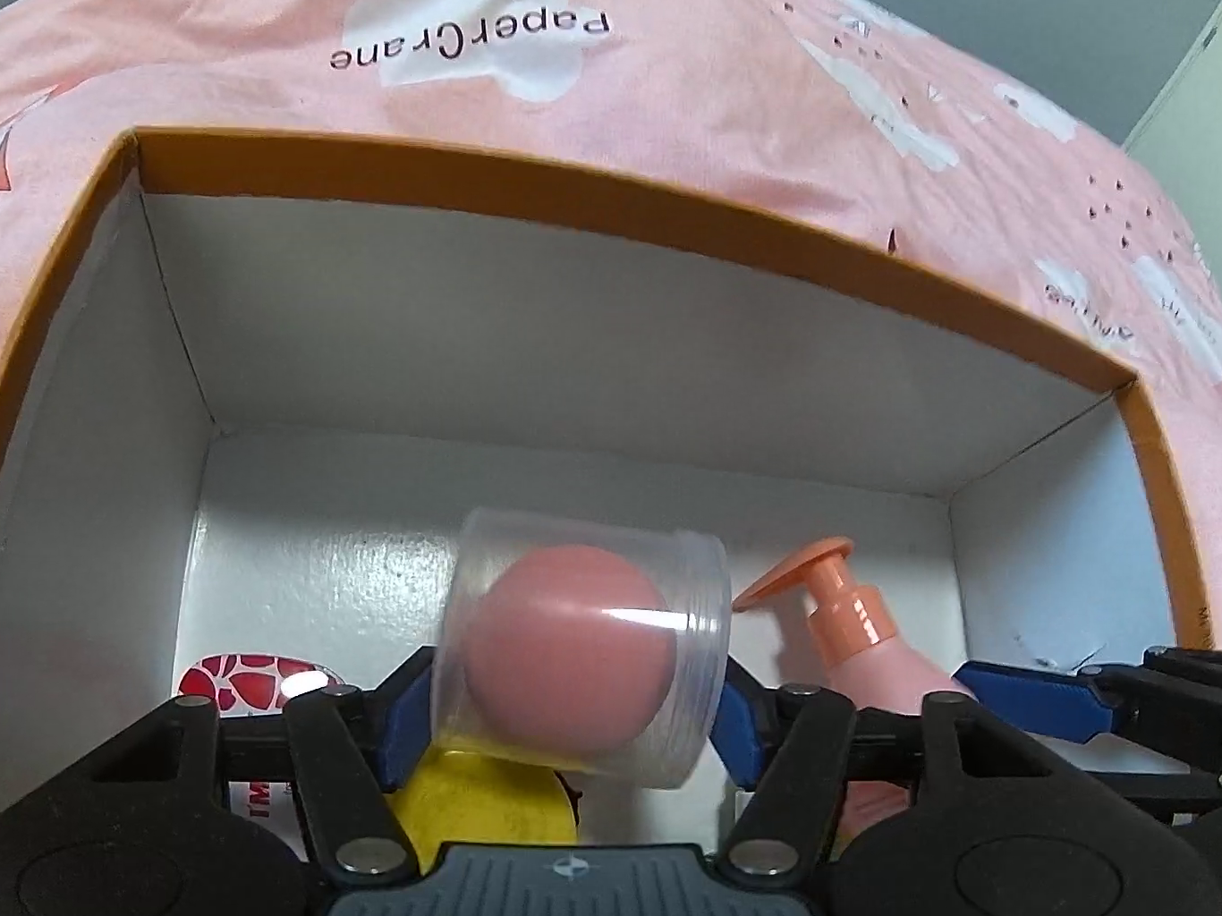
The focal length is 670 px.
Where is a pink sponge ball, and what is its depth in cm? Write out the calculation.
Pixel: (564, 646)
Endpoints: (559, 545), (579, 755)
Size in pixels = √((579 - 559)² + (755 - 545)²) = 211 px
Real size ≈ 4.3 cm
Distance = focal length × real size / size in pixels = 670 × 4.3 / 211 = 13.7 cm
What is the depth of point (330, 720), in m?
0.091
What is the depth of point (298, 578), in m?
0.185
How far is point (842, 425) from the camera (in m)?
0.211
